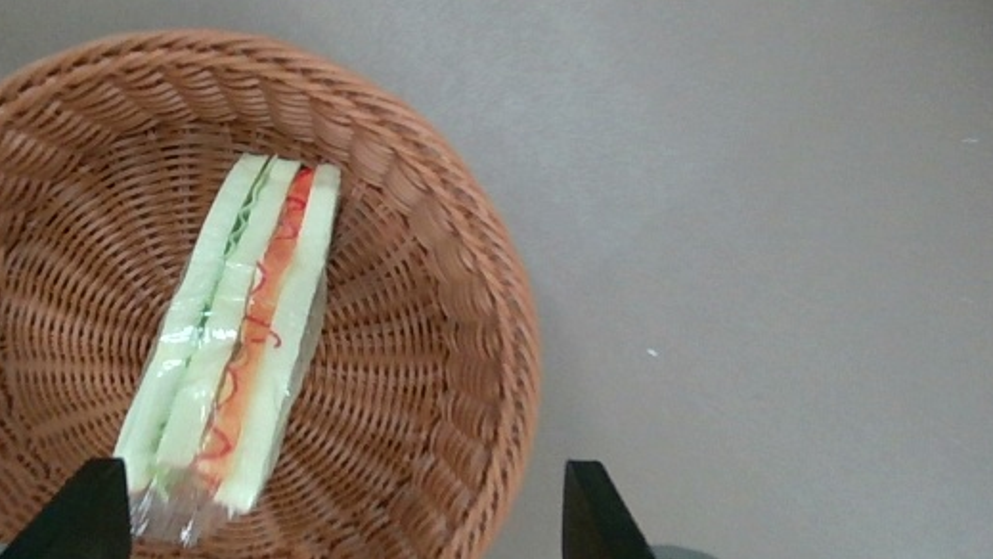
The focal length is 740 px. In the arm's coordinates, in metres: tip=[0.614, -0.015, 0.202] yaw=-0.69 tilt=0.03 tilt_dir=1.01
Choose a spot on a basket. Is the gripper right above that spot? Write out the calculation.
Basket: pixel (421, 205)
Where the gripper would land: (380, 291)
Gap right in the picture ~ 0.019 m
Gap up in the picture ~ 0.042 m
Picture right, in the arm's axes = (cos(yaw), sin(yaw)) = (cos(-0.69), sin(-0.69)) = (0.771, -0.637)
Picture up, in the arm's axes = (-sin(yaw), cos(yaw)) = (0.637, 0.771)
Move = gap right * picture right + gap up * picture up = 0.019 * (0.771, -0.637) + 0.042 * (0.637, 0.771) = (0.041, 0.020) m
Goal = tip + move = (0.614, -0.015) + (0.041, 0.020) = (0.655, 0.005) m
Distance to move = sqrt(0.041**2 + 0.020**2) = 0.046 m
Lined up (within 0.02 m)? 0.046 >= 0.02, so no
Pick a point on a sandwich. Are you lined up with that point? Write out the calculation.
Sandwich: pixel (240, 339)
Where the gripper would land: (380, 291)
Gap right in the picture ~ -0.048 m
Gap up in the picture ~ 0.000 m
Picture right, in the arm's axes = (cos(yaw), sin(yaw)) = (cos(-0.69), sin(-0.69)) = (0.771, -0.637)
Picture up, in the arm's axes = (-sin(yaw), cos(yaw)) = (0.637, 0.771)
Move = gap right * picture right + gap up * picture up = -0.048 * (0.771, -0.637) + 0.000 * (0.637, 0.771) = (-0.037, 0.031) m
Goal = tip + move = (0.614, -0.015) + (-0.037, 0.031) = (0.577, 0.016) m
Distance to move = sqrt((-0.037)**2 + 0.031**2) = 0.048 m
Lined up (within 0.02 m)? 0.048 >= 0.02, so no
